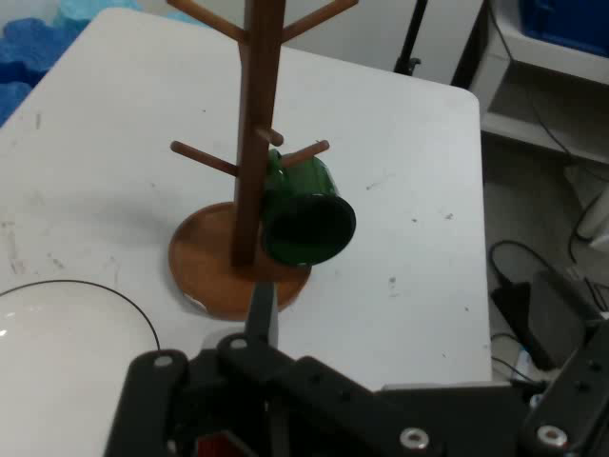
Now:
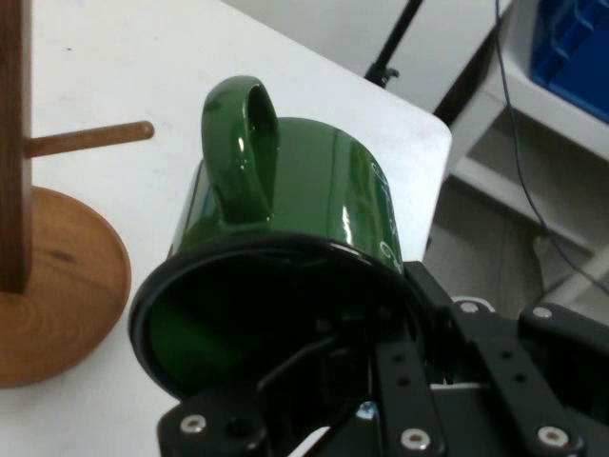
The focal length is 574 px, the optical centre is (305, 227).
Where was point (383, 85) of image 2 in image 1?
[411, 73]
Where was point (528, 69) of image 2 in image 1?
[521, 26]
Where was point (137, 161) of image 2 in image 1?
hidden
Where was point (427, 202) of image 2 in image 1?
[474, 152]
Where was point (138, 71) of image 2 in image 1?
hidden
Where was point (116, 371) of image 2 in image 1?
[317, 299]
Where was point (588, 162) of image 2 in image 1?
[594, 89]
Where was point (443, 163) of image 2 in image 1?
[478, 121]
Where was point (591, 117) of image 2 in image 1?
[584, 53]
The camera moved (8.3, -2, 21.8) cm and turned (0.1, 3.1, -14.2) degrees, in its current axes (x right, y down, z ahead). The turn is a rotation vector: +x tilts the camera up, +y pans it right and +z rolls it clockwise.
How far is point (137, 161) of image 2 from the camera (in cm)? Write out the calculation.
Same point in image 1: hidden, so can't triangulate
Estimated depth ≈ 48.0 cm
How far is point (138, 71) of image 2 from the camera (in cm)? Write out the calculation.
Same point in image 1: hidden, so can't triangulate
Estimated depth ≈ 54.5 cm
